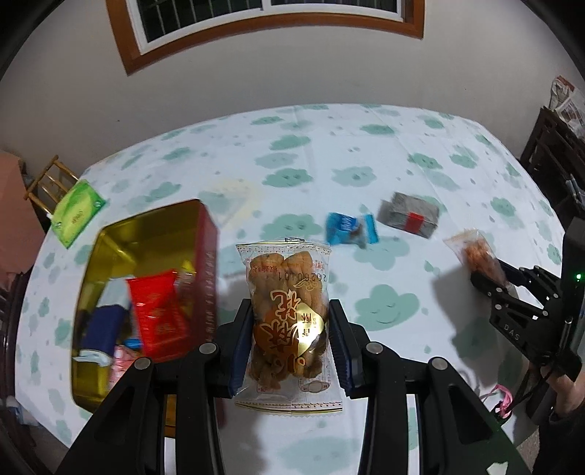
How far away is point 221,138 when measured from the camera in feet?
1.289

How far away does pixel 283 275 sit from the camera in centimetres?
11.4

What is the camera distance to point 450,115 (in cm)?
43.5

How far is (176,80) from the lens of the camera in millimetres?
780

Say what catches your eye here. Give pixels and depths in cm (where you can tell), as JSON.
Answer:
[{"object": "red packet", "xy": [161, 314], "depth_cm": 18.0}, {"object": "open red toffee tin", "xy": [207, 262], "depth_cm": 20.6}, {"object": "wooden rack", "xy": [45, 182]}, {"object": "green tissue pack", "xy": [77, 213]}]

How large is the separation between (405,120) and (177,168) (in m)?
0.486

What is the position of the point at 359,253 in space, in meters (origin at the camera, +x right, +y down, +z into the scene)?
(0.072, 0.005, 0.230)

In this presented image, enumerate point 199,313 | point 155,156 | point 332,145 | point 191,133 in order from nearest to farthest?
point 199,313
point 332,145
point 155,156
point 191,133

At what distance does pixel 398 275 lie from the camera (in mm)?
212

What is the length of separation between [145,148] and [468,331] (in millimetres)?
697

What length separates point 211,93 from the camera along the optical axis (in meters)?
0.881

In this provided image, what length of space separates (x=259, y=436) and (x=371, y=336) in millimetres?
134

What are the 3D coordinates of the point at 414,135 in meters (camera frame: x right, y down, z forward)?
(0.244, -0.226, 0.360)

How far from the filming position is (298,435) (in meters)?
0.140

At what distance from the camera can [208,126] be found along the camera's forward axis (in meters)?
0.442

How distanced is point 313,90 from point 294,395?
120.5 centimetres

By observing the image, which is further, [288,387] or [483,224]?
[483,224]

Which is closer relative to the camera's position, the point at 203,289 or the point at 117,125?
the point at 203,289
